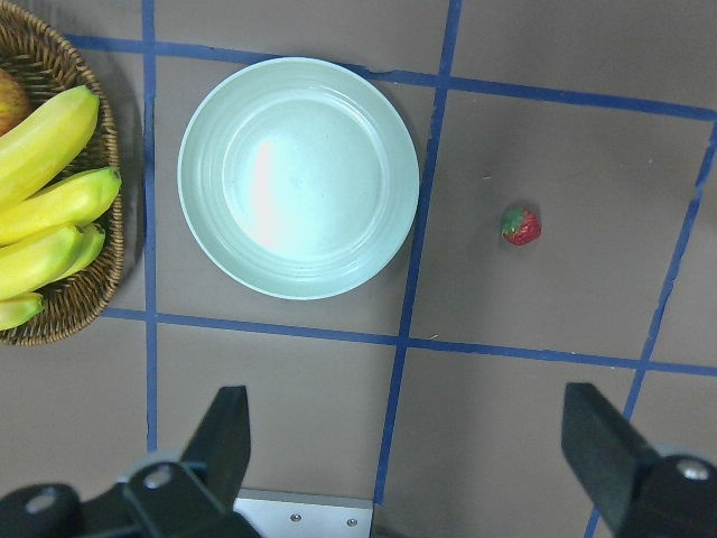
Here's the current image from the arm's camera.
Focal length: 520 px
Question: How do I reposition the tool tip sideways and up or down so it's aimed at the plate at 297,168? Roughly is fine. Spell it out.
Answer: Left: eight centimetres, then up: six centimetres

Question: left/right distance from the fingertips to the red strawberry at 519,224
Roughly is fine. Spell it out.
Answer: Right: eleven centimetres

Question: What's the remaining forward stroke to the plate at 297,168? Roughly is fine. Spell it out.
Answer: Thirty centimetres

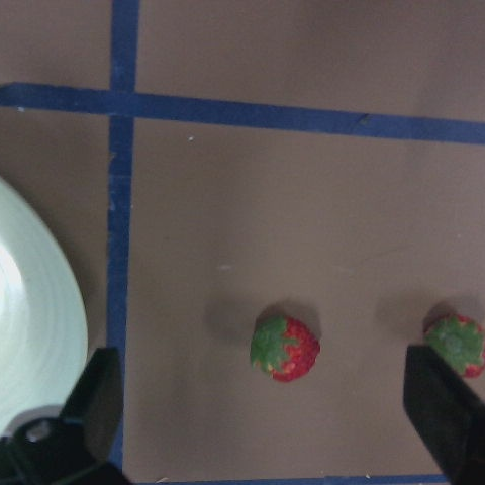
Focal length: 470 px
Question: What's the remaining forward stroke to the red strawberry at 285,349? Roughly is fine. Spell it out.
Answer: Six centimetres

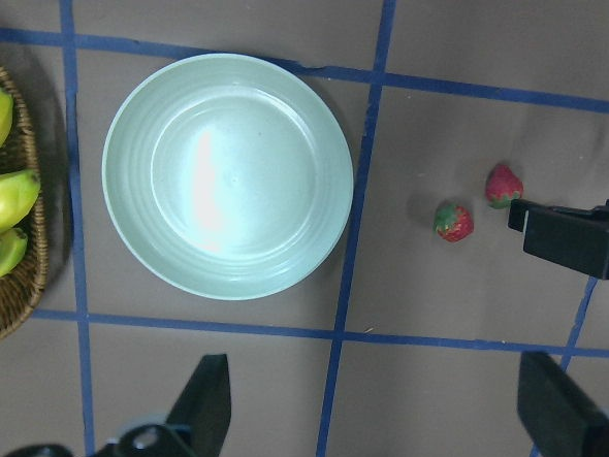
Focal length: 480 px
Question: What's the remaining forward stroke to the red strawberry at 503,185? Roughly is fine. Spell it out.
Answer: Twenty-six centimetres

